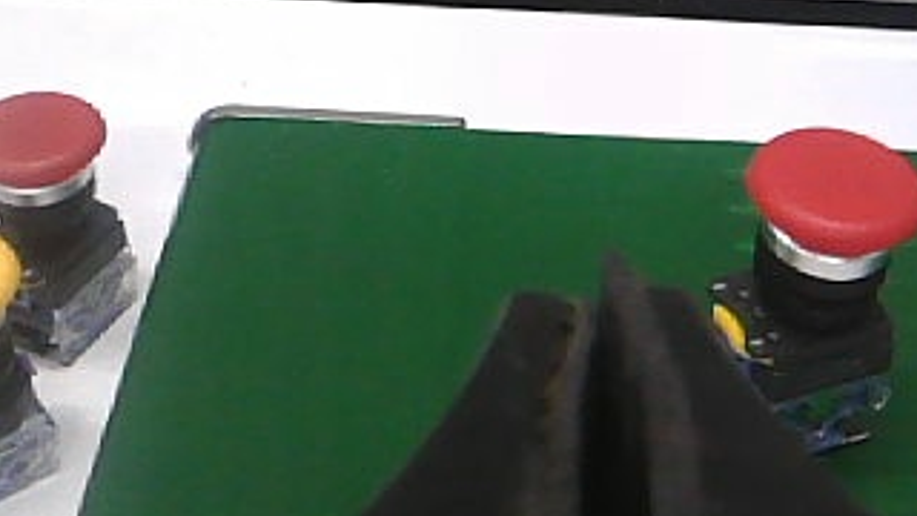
In the real world, how wide is the red button at <849, 196> in millimeters?
=> 38 mm.
